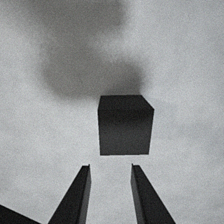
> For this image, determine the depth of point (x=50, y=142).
Somewhere near 8 inches.
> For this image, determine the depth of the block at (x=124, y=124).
Somewhere near 5 inches.
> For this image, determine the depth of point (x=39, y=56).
Somewhere near 6 inches.
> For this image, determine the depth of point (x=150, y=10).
Somewhere near 6 inches.
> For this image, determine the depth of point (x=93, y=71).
Somewhere near 7 inches.
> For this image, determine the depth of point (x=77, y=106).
Somewhere near 8 inches.
